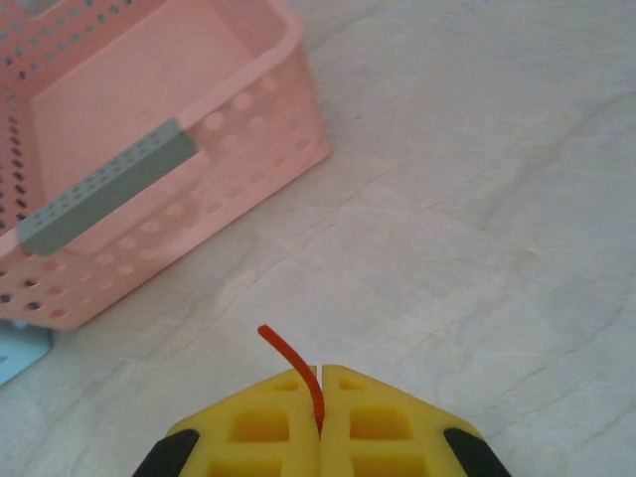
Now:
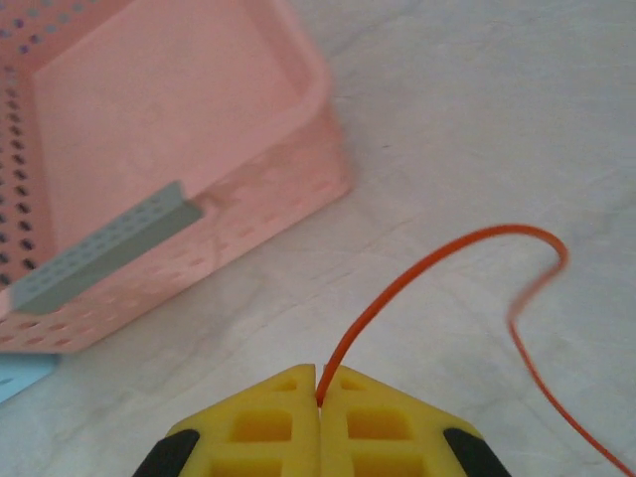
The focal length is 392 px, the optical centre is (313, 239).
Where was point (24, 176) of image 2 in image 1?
[22, 178]
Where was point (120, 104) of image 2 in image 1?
[115, 113]
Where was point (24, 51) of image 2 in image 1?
[24, 77]
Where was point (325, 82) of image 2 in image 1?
[298, 28]
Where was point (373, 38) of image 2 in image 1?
[341, 36]
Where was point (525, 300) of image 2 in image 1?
[493, 223]
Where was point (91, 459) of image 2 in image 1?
[87, 432]
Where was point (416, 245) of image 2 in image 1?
[392, 192]
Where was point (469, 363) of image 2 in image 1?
[449, 283]
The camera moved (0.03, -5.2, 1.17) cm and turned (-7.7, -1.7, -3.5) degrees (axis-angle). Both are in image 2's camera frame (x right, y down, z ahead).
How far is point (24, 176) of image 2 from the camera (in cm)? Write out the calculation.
Same point in image 1: (22, 178)
Lens distortion: small
Without the rotation = (22, 178) rotated by (7.7, 1.7, 3.5) degrees = (36, 107)
Shift in y = 107 - 176 = -69 px
Pixels from centre = 107 - 239 = -132 px
Depth = (focal length * move down - pixels from centre * move ahead) / shift = (392 * (-5.2) - (-132) * 1.17) / (-69) = (-2038.4 - (-154.44)) / (-69) = -1883.96 / (-69) = 27.3 cm
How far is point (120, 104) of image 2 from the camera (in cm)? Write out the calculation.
Same point in image 1: (115, 113)
Lens distortion: small
Without the rotation = (115, 113) rotated by (7.7, 1.7, 3.5) degrees = (129, 42)
Shift in y = 42 - 104 = -62 px
Pixels from centre = 42 - 239 = -197 px
Depth = (focal length * move down - pixels from centre * move ahead) / shift = (392 * (-5.2) - (-197) * 1.17) / (-62) = (-2038.4 - (-230.49)) / (-62) = -1807.91 / (-62) = 29.2 cm
